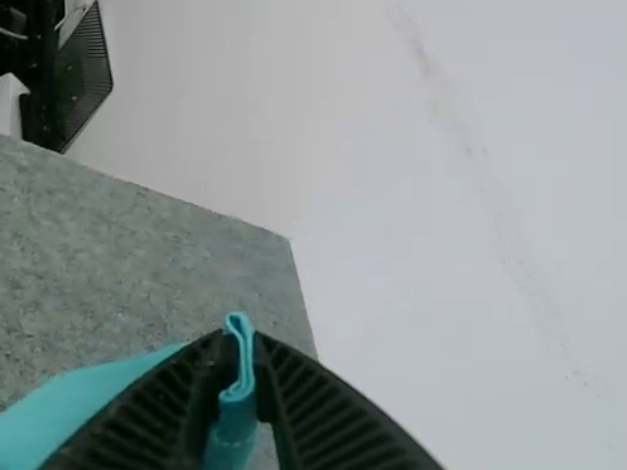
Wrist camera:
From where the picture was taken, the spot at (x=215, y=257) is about 53.7 centimetres away.
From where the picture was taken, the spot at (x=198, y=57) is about 87.3 centimetres away.
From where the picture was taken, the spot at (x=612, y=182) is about 42.7 centimetres away.
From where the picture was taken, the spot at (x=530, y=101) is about 48.5 centimetres away.
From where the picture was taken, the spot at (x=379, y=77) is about 60.9 centimetres away.
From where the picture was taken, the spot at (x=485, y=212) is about 49.0 centimetres away.
